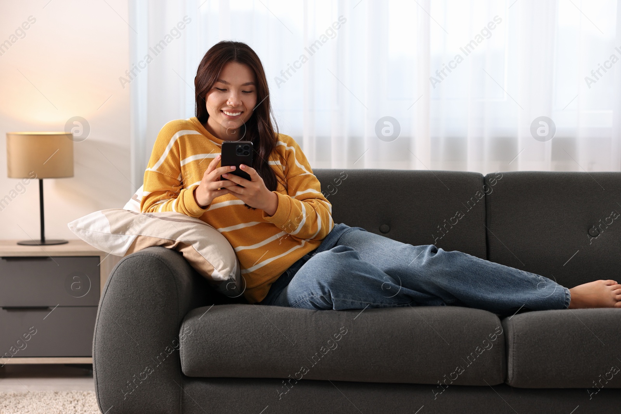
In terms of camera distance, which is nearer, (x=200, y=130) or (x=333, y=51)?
(x=200, y=130)

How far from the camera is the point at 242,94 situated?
4.84ft

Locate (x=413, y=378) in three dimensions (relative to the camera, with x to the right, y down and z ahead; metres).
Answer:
(0.24, 0.40, 1.21)

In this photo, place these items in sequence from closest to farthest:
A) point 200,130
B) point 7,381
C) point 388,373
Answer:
point 388,373 < point 200,130 < point 7,381

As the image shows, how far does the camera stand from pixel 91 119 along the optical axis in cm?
228

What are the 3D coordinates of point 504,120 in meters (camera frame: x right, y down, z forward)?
(0.85, -0.38, 2.26)

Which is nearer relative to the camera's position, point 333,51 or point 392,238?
point 392,238

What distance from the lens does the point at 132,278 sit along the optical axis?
1.22m

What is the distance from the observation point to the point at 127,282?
48.2 inches

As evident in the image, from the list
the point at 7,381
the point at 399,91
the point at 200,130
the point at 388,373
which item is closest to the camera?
the point at 388,373

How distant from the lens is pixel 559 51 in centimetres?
223

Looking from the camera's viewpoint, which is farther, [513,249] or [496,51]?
[496,51]

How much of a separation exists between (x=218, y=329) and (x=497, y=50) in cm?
175

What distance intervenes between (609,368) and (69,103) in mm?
2229

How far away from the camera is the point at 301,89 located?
7.55 feet

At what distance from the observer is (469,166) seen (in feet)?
7.42

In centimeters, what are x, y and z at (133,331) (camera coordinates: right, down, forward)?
(-42, 30, 121)

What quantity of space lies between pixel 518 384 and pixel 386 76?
1468 mm

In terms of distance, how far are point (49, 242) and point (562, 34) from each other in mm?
2336

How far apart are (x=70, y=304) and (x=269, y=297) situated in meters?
0.96

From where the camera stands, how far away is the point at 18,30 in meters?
2.26

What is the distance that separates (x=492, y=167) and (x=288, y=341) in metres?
1.45

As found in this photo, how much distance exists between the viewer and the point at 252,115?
1557 mm
